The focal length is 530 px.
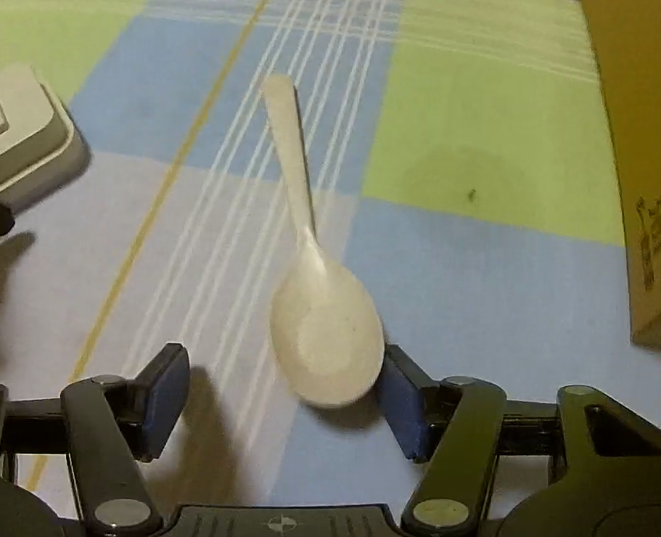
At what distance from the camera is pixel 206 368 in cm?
17.4

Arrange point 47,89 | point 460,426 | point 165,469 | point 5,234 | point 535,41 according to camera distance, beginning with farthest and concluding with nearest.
point 535,41 > point 47,89 > point 5,234 > point 165,469 > point 460,426

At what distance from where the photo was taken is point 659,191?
166 millimetres

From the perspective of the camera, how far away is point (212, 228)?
0.199 meters

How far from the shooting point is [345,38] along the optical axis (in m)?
0.253

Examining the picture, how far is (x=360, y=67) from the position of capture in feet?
0.795

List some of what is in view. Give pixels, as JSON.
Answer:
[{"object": "white spoon", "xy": [319, 262]}]

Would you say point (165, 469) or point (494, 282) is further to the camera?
point (494, 282)

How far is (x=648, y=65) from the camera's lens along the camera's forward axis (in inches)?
6.99

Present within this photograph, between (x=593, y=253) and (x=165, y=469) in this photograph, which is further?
(x=593, y=253)

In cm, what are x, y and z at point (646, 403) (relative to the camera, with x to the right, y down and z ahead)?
(11.4, 5.0, 16.7)

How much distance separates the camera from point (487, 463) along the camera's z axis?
0.073 m

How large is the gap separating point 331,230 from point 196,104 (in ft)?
0.294

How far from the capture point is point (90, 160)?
21.6 centimetres

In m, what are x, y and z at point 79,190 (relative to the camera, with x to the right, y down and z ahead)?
(-0.104, -0.032, 0.208)

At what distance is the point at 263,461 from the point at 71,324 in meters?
0.084

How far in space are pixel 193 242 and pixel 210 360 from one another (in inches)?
1.83

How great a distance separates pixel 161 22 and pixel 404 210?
172 millimetres
